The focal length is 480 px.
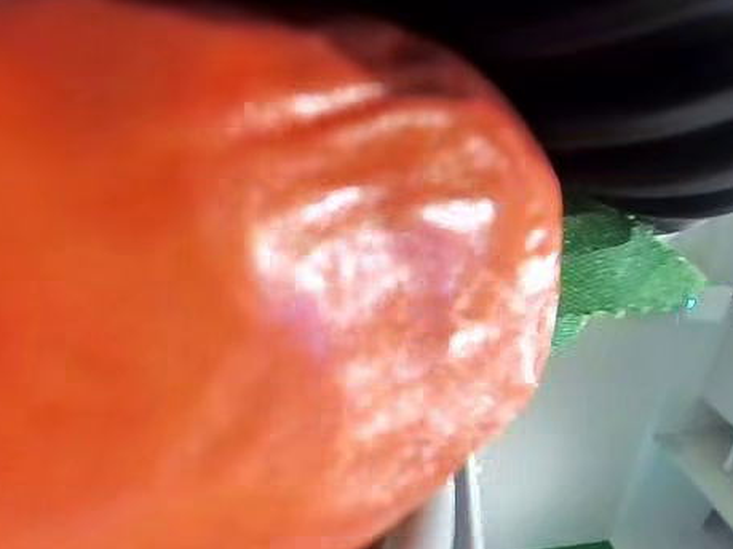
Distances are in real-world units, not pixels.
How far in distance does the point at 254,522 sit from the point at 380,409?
0.070ft

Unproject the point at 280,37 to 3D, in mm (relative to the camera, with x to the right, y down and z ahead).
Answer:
(-11, -31, 64)

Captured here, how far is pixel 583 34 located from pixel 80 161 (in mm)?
63

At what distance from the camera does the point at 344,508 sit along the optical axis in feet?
0.222

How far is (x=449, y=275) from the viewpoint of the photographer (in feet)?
0.221

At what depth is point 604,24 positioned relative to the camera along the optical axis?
0.227 feet

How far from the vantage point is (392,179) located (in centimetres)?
6.3

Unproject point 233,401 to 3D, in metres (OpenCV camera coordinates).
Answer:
(-0.015, 0.015, 0.056)

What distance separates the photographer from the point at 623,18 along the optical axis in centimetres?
6.5

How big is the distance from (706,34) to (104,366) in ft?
0.268

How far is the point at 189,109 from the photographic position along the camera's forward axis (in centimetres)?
5.5

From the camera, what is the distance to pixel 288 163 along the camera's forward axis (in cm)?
5.8

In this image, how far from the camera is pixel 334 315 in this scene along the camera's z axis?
2.47 inches

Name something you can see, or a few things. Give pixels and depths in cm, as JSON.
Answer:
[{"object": "carrot", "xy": [181, 305], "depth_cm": 5.3}]

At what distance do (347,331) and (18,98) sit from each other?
44mm
